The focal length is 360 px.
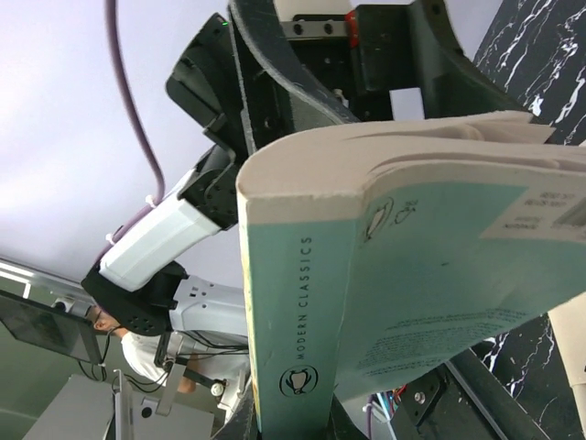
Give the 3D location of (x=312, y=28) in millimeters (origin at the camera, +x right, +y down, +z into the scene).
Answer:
(7, -87, 160)

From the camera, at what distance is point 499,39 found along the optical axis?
48.1 cm

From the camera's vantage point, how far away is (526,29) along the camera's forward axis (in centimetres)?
43.7

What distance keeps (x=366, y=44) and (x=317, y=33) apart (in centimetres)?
2.5

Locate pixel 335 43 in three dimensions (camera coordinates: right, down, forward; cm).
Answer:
(1.8, -8.2, 16.2)

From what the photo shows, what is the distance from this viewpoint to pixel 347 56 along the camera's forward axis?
0.166m

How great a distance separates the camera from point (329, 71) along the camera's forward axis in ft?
0.532

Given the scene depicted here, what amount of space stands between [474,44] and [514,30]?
0.090m

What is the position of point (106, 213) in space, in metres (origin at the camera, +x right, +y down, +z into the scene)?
(-0.424, -0.024, 0.795)

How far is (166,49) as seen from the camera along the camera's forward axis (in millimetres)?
599

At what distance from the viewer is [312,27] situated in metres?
0.160

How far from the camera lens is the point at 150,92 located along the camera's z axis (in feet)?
2.083

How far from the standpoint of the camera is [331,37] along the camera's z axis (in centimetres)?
16.1

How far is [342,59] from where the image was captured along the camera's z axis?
165mm
